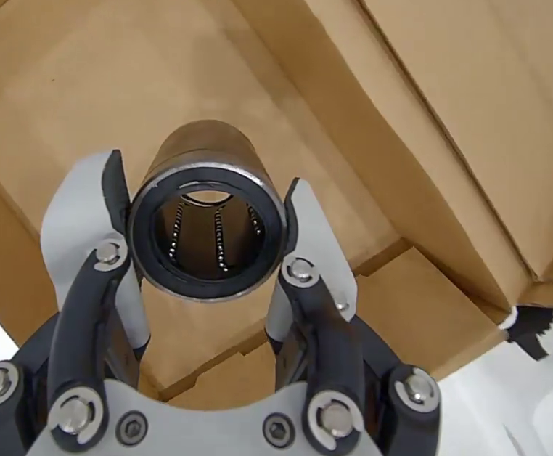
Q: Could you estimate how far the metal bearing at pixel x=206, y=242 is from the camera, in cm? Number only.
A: 12.0
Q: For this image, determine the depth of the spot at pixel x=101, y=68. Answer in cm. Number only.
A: 19.3
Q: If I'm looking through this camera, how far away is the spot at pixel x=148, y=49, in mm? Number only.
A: 196
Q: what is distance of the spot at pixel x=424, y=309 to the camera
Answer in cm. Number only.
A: 21.4
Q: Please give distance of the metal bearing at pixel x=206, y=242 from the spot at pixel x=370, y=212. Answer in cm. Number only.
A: 15.1
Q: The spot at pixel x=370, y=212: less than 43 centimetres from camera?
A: yes
